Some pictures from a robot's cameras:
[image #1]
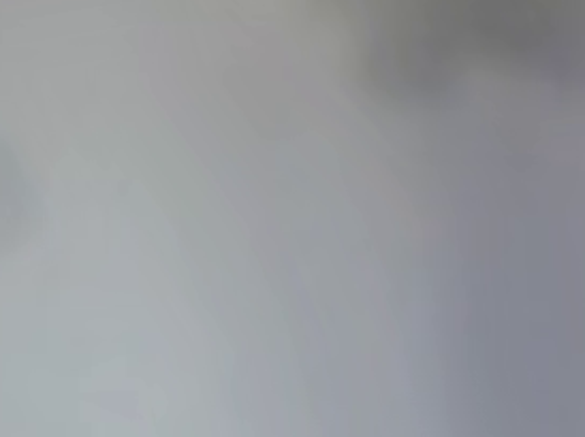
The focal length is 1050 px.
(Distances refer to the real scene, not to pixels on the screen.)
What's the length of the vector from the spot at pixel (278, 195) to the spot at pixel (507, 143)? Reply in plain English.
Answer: Between the spot at pixel (278, 195) and the spot at pixel (507, 143), the distance is 6.8 cm.
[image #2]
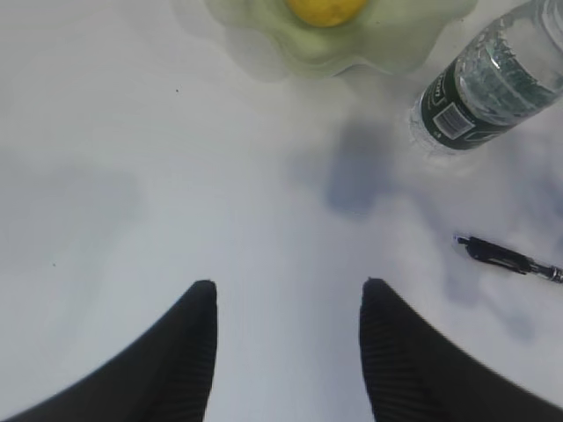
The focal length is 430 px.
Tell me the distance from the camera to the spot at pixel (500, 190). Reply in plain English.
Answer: The camera is separated from the spot at pixel (500, 190) by 35.1 cm.
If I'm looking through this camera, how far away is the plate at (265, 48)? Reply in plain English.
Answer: The plate at (265, 48) is at a depth of 35.9 cm.
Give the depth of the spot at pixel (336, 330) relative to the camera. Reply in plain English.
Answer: The spot at pixel (336, 330) lies at roughly 31.9 cm from the camera.
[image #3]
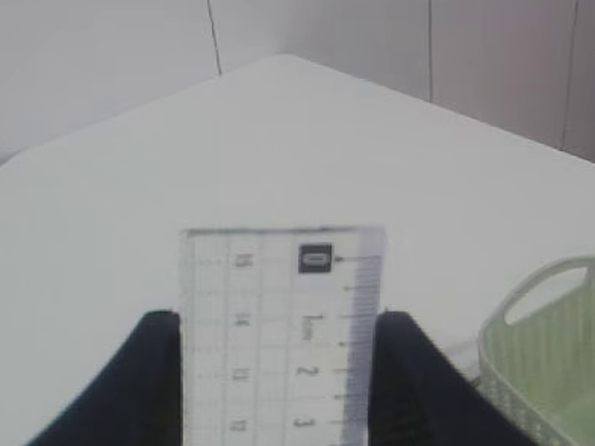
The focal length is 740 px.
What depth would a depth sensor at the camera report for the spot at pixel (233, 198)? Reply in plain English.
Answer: The camera depth at the spot at pixel (233, 198) is 69.9 cm.
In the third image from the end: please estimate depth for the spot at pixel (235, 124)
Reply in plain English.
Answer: The spot at pixel (235, 124) sits 30.9 cm from the camera.
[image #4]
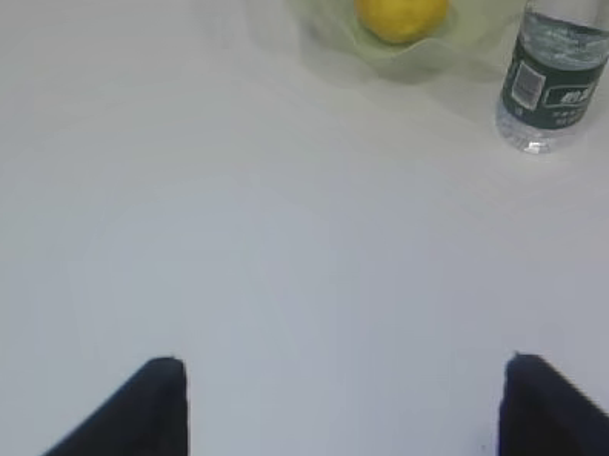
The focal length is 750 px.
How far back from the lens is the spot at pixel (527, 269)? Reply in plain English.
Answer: The photo places the spot at pixel (527, 269) at a depth of 48.1 cm.
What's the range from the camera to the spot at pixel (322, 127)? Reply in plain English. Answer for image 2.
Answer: Relative to the camera, the spot at pixel (322, 127) sits at a depth of 35.0 cm.
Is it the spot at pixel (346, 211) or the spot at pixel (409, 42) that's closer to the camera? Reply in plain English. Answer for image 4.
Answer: Of the spot at pixel (346, 211) and the spot at pixel (409, 42), the lower depth value goes to the spot at pixel (346, 211).
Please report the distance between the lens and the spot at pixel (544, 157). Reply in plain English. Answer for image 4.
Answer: The camera sees the spot at pixel (544, 157) at a depth of 53.8 cm.
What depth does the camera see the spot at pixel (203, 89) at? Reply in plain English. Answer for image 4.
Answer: The range from the camera to the spot at pixel (203, 89) is 57.8 cm.
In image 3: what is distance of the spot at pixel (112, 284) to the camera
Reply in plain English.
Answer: The depth of the spot at pixel (112, 284) is 60.5 cm.
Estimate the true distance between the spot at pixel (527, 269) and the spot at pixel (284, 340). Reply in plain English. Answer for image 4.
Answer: distance from the spot at pixel (527, 269) to the spot at pixel (284, 340) is roughly 16.2 cm
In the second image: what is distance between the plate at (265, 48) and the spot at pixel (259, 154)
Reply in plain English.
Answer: The direct distance between the plate at (265, 48) and the spot at pixel (259, 154) works out to 9.1 cm.
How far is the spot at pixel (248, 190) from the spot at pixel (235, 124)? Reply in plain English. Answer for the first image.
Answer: A straight line from the spot at pixel (248, 190) to the spot at pixel (235, 124) would be 2.0 cm long.
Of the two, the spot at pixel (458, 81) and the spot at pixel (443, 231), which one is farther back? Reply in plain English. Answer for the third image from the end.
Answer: Measured from the camera, the farther of the spot at pixel (458, 81) and the spot at pixel (443, 231) is the spot at pixel (443, 231).
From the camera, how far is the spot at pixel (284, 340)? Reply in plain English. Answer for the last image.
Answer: Looking through the camera, the spot at pixel (284, 340) is about 45.0 cm away.
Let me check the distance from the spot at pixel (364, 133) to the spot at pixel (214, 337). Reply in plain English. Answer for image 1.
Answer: The Euclidean distance from the spot at pixel (364, 133) to the spot at pixel (214, 337) measures 7.4 cm.
